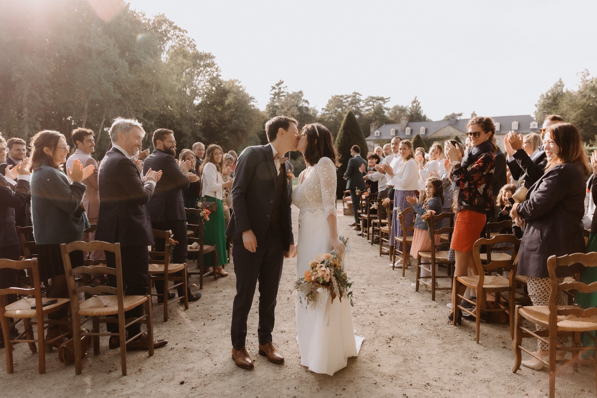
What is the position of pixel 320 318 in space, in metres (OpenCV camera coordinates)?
(0.20, 1.07, 3.38)

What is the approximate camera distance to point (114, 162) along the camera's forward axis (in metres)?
3.81

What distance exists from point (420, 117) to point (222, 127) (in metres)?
50.6

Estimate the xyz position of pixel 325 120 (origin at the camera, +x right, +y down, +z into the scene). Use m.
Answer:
(4.45, -12.94, 62.06)

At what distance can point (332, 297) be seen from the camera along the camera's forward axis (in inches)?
128

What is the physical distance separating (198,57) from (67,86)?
22769 mm

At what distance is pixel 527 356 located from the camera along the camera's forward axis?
153 inches

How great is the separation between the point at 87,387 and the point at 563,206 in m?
4.53

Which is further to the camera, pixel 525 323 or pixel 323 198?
pixel 525 323

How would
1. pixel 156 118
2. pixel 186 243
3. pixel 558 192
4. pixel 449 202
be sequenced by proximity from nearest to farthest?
1. pixel 558 192
2. pixel 186 243
3. pixel 449 202
4. pixel 156 118

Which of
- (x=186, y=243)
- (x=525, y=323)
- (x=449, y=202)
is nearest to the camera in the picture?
(x=525, y=323)

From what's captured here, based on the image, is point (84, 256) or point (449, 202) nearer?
point (84, 256)

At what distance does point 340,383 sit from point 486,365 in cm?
149

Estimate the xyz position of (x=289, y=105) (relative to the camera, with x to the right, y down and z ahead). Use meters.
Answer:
(-1.56, -15.52, 62.38)

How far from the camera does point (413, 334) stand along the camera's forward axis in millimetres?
4375

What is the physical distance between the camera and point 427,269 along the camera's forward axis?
5805mm

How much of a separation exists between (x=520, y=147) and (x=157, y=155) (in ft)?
15.0

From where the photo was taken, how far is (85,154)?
527cm

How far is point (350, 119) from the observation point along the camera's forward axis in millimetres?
20328

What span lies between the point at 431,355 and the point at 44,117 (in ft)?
64.2

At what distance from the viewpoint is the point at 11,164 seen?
235 inches

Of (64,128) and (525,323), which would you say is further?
(64,128)

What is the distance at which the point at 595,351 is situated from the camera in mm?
3289
